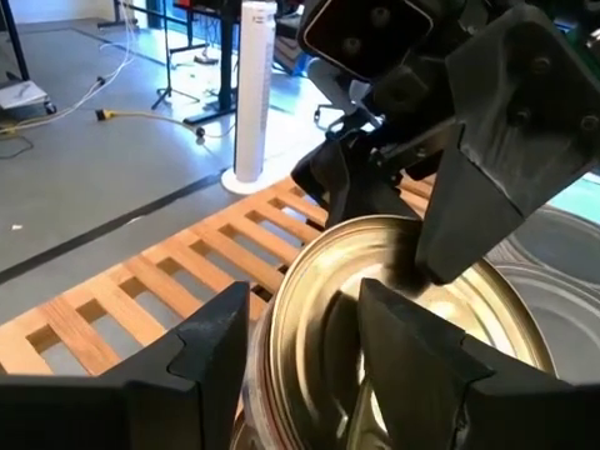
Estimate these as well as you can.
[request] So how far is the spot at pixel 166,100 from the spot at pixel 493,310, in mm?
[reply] roughly 3221 mm
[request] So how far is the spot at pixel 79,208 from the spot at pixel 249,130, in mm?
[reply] roughly 934 mm
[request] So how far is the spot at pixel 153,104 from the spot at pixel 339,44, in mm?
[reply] roughly 3077 mm
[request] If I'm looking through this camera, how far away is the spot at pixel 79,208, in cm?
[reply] roughly 191.2 cm
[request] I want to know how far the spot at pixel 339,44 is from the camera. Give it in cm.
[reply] roughly 17.8 cm
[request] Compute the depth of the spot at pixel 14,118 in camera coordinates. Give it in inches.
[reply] roughly 97.3 in
